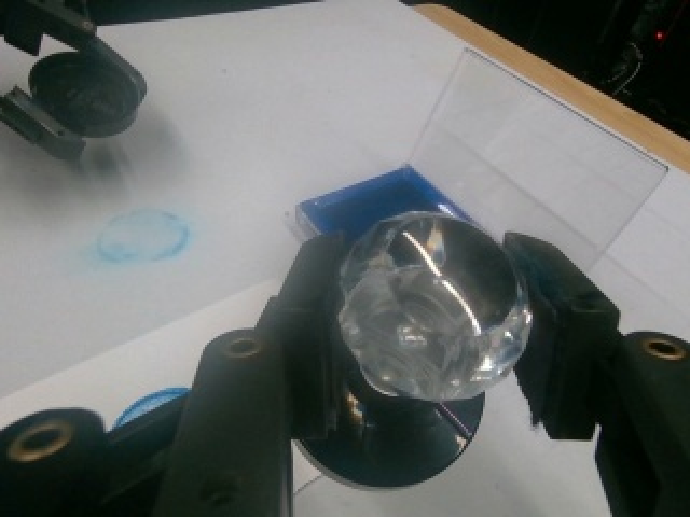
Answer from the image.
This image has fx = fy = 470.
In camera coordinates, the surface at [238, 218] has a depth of 0.296 meters.
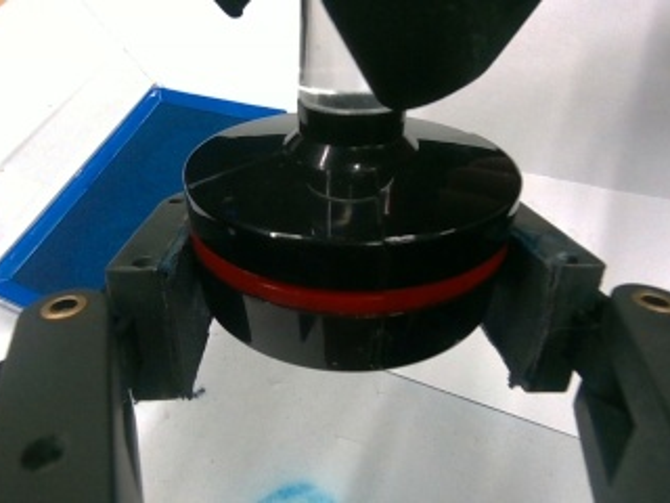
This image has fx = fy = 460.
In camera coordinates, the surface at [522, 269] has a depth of 0.077 meters.
